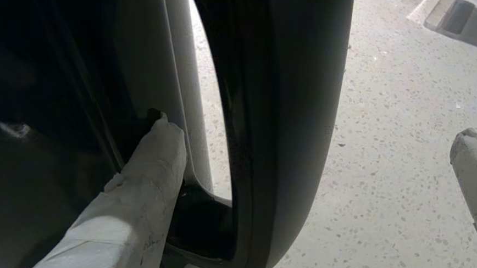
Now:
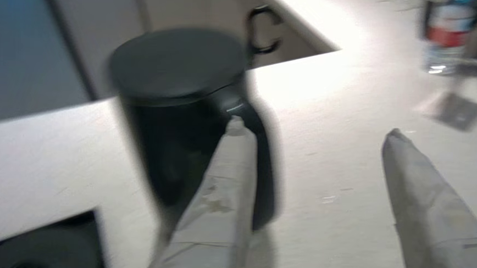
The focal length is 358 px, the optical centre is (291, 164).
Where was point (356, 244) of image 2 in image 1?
[378, 240]
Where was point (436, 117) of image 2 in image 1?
[439, 26]
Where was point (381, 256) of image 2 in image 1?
[423, 256]
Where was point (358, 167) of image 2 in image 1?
[351, 105]
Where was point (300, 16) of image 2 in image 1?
out of view
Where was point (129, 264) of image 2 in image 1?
out of view
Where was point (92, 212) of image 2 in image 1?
out of view
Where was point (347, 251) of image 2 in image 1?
[366, 256]
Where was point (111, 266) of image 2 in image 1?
out of view
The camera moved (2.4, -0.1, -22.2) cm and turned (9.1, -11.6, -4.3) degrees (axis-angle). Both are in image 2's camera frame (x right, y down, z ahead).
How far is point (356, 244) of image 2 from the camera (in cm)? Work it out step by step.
Match in image 1: (378, 240)
Lens distortion: small
Without the rotation = (378, 240) rotated by (-9.1, 11.6, 4.3) degrees = (458, 321)
Parallax in x = 458 - 356 = 102 px
Pixels from centre = 458 - 291 = 167 px
Depth = (focal length * move right - pixels from centre * move ahead) / parallax = (358 * 2.4 - 167 * (-22.2)) / 102 = (859.2 - (-3707.4)) / 102 = 4566.6 / 102 = 44.8 cm
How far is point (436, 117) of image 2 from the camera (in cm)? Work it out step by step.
Match in image 1: (439, 26)
Lens distortion: small
Without the rotation = (439, 26) rotated by (-9.1, 11.6, 4.3) degrees = (532, 91)
Parallax in x = 532 - 436 = 96 px
Pixels from centre = 532 - 291 = 241 px
Depth = (focal length * move right - pixels from centre * move ahead) / parallax = (358 * 2.4 - 241 * (-22.2)) / 96 = (859.2 - (-5350.2)) / 96 = 6209.4 / 96 = 64.7 cm
